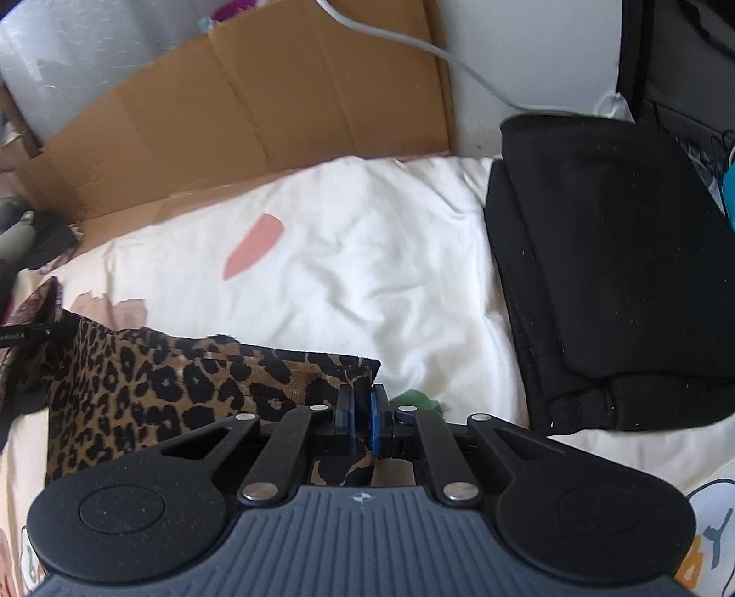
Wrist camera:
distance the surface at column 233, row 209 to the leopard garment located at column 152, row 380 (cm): 23.4
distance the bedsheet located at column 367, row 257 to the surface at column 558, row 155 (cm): 20.0
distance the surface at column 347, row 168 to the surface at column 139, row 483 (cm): 33.9
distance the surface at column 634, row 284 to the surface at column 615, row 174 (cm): 12.0
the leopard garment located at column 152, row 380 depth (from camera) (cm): 21.9
